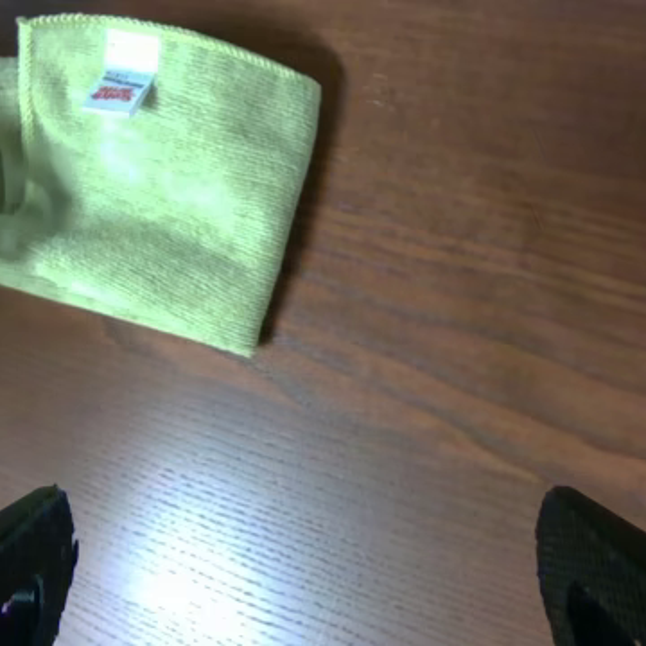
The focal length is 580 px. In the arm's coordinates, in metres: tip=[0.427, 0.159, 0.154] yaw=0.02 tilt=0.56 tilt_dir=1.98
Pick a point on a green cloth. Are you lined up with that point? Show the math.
Green cloth: pixel (128, 214)
Spot straight below the gripper: (384, 432)
Offset right in the image ≈ -0.113 m
Offset up in the image ≈ 0.097 m
Image right, in the arm's axes = (cos(yaw), sin(yaw)) = (cos(0.02), sin(0.02)) = (1.000, 0.020)
Image up, in the arm's axes = (-sin(yaw), cos(yaw)) = (-0.020, 1.000)
Move = offset right × image right + offset up × image up = -0.113 × (1.000, 0.020) + 0.097 × (-0.020, 1.000) = (-0.115, 0.095) m
Target = tip + move = (0.427, 0.159) + (-0.115, 0.095) = (0.312, 0.254) m
Length of the move = √((-0.115)² + 0.095²) = 0.149 m
Lined up (within 0.02 m)? 0.149 ≥ 0.02, so no
